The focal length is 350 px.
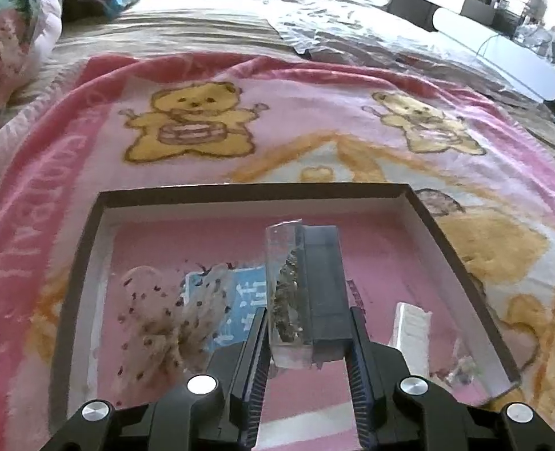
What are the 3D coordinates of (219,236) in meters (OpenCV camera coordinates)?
(-0.051, 0.010, 0.309)

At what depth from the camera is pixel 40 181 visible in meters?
0.34

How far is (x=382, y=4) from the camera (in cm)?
218.8

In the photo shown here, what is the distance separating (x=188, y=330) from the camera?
0.697 ft

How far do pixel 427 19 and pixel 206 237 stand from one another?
2.56 m

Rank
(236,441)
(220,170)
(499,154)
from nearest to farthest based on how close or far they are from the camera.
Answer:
1. (236,441)
2. (220,170)
3. (499,154)

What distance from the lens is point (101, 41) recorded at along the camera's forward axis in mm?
736

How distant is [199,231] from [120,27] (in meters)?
0.88

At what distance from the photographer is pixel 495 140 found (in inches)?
21.80

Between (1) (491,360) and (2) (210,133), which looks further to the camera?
(2) (210,133)

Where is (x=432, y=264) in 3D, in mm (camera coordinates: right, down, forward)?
(142, 35, 301)

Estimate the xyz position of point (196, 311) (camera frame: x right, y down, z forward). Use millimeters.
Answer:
(-52, 55, 218)

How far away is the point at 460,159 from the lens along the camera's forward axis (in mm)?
477

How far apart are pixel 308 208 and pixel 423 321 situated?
156 mm

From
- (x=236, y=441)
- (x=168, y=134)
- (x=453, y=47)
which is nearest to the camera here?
(x=236, y=441)

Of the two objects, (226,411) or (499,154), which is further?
(499,154)

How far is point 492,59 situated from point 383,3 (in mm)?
1073

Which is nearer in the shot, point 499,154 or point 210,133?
point 210,133

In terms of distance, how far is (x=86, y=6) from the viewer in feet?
2.73

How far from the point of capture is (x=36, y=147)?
0.38 m

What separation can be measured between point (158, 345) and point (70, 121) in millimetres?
386

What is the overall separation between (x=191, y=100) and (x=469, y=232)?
0.42m

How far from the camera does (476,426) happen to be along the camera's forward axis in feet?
0.20
